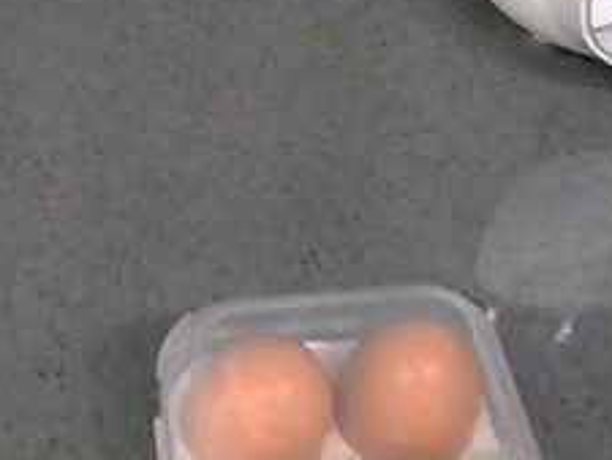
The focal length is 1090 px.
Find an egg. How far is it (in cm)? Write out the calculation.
Pixel: (409, 385)
Endpoints: (338, 394), (480, 394)
Apparent size = 480 − 338 = 142 px
Actual size ≈ 3.9 cm
Depth = focal length × actual size / apparent size = 1090 × 3.9 / 142 = 29.9 cm
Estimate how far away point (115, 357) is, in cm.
36.3
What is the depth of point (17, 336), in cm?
36.5
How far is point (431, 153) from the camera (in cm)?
45.0
